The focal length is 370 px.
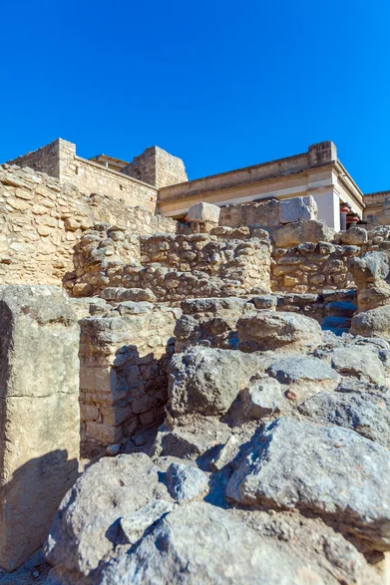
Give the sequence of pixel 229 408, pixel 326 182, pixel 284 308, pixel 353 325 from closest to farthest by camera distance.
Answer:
1. pixel 229 408
2. pixel 353 325
3. pixel 284 308
4. pixel 326 182

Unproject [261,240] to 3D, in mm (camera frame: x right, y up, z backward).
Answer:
(1240, 963, -6914)

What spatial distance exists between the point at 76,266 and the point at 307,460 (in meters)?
6.76

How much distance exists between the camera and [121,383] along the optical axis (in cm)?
366

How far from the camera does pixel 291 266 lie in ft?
22.2

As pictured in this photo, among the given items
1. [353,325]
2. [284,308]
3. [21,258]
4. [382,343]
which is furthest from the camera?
[21,258]

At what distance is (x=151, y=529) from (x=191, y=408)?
895 millimetres

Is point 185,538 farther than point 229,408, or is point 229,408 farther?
point 229,408

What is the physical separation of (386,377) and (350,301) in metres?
2.42

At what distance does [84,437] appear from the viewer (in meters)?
3.77

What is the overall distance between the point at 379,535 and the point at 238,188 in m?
13.2

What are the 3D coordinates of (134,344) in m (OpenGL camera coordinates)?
(-0.64, -0.54, -3.90)

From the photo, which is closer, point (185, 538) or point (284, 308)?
point (185, 538)

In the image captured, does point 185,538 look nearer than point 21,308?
Yes

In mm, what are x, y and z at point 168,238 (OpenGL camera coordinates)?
(-530, 1059, -7322)

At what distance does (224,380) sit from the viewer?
2.05 m

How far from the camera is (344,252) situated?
628 centimetres

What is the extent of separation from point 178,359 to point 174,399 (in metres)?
0.27

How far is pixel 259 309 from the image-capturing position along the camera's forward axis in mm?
4343

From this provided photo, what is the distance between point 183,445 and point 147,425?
228 cm

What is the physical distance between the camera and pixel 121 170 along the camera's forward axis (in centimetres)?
1900

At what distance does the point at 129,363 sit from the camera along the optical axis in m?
3.79

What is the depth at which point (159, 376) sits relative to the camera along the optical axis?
419 centimetres
